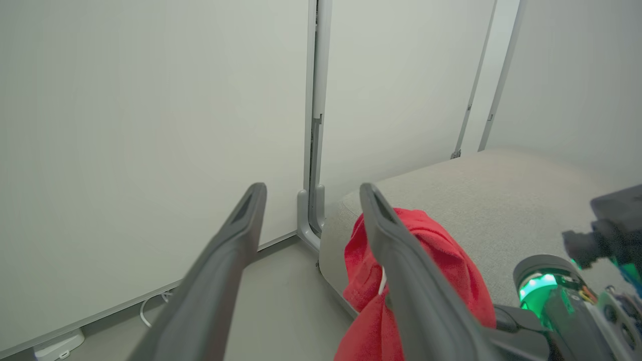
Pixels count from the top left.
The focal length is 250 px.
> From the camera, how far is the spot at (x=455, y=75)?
1.16 m, roughly.
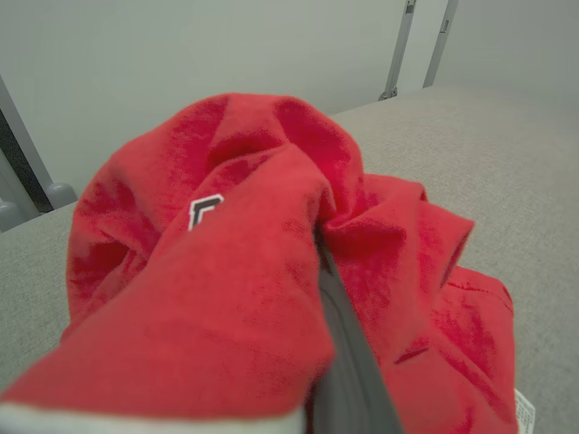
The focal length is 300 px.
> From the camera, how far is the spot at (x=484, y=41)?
0.76 m, roughly.
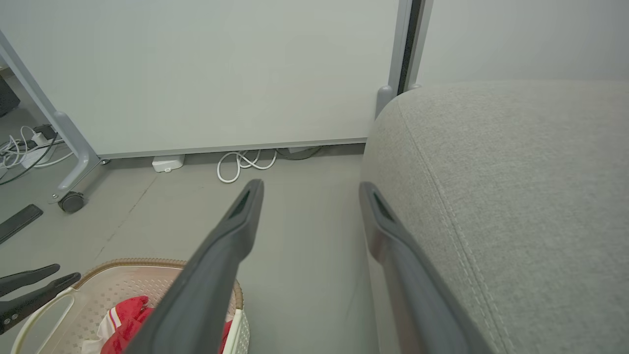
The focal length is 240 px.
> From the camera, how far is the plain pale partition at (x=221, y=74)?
0.60 m, roughly.
